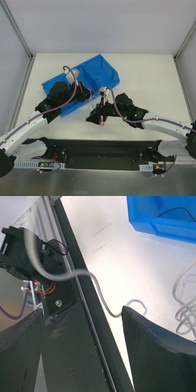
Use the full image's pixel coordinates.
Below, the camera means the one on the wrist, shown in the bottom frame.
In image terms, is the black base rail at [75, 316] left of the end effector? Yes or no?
Yes.

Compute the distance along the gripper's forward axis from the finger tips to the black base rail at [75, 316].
About 124 millimeters.

